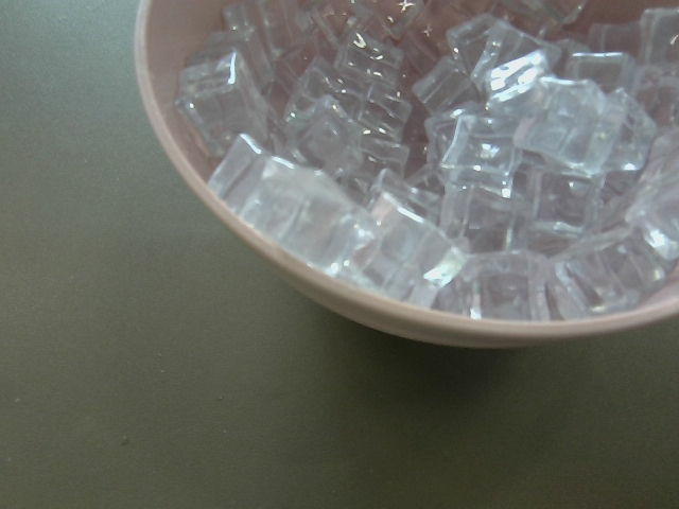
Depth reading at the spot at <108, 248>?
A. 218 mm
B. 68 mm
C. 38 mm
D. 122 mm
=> A
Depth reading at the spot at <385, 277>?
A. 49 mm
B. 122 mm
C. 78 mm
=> B
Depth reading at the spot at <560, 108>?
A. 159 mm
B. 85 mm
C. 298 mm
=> A
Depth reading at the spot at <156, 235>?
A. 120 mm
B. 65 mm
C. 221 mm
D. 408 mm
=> C
